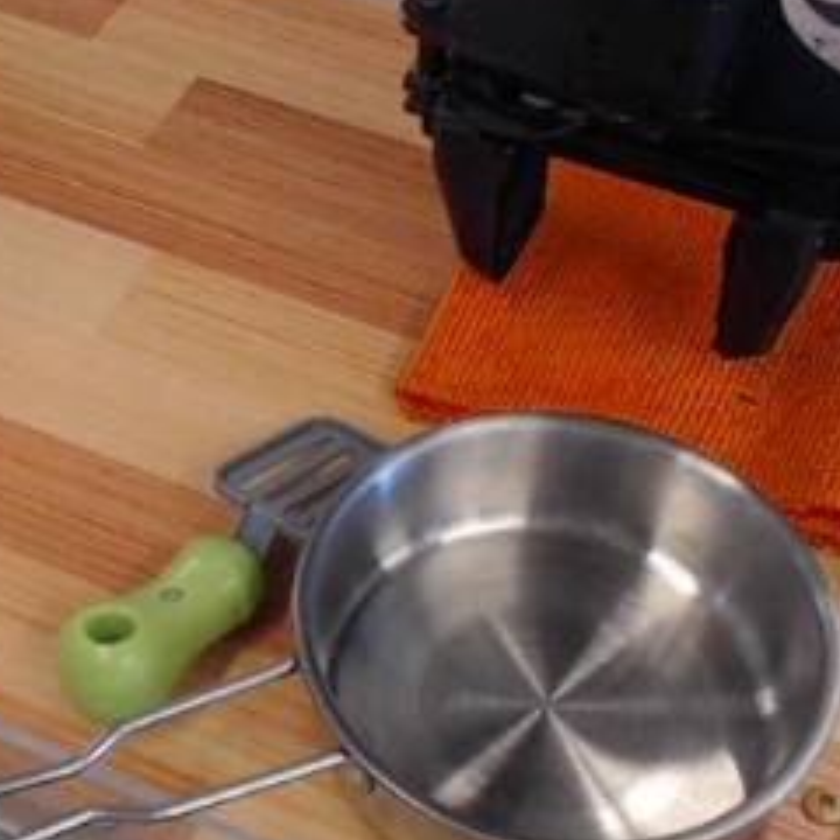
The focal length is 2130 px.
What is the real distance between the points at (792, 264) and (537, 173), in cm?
6.8
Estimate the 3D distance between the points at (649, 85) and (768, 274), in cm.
4.8
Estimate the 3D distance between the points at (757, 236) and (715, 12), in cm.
5.3
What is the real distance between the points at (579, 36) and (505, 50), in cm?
2.2
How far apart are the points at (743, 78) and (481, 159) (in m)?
0.056
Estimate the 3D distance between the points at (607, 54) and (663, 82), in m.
0.012
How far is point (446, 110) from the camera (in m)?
0.429
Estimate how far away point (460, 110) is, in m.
0.427
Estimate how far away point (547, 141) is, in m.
0.433
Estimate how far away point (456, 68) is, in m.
0.430
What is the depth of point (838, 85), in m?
0.402
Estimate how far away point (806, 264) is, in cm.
40.8
